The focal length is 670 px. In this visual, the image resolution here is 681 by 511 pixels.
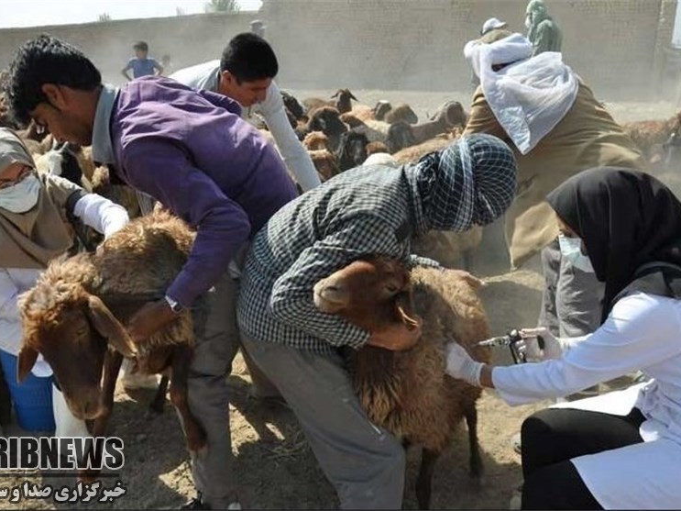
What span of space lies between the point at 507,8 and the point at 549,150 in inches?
896

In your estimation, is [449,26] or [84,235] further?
[449,26]

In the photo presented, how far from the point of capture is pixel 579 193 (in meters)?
2.73

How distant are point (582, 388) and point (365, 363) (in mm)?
892

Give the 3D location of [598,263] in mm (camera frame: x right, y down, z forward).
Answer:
(1032, 33, 2701)

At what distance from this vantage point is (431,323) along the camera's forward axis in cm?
310

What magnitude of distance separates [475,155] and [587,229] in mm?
587

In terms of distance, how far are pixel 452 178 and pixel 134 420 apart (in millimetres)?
2852

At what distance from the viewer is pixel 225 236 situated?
2.60 metres

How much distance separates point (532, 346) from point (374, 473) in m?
0.93

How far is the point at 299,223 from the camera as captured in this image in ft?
8.74

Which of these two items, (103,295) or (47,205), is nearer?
(103,295)

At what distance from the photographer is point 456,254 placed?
6.04 meters

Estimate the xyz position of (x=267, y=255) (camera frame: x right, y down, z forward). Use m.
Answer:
(-0.30, 0.00, 2.76)

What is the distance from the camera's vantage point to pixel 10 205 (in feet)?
11.6

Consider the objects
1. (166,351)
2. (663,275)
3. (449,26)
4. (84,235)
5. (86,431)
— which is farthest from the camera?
(449,26)

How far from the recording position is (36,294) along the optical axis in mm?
2645

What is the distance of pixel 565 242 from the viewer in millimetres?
3339

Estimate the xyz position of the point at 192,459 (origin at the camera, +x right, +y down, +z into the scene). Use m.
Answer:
(-0.73, 0.99, 3.26)

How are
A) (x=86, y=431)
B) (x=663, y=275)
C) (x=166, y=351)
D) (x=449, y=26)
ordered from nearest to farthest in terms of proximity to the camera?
(x=663, y=275)
(x=166, y=351)
(x=86, y=431)
(x=449, y=26)

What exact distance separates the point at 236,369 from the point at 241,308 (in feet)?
7.07

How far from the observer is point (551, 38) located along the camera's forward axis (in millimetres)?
13932

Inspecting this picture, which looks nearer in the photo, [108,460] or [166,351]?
[166,351]
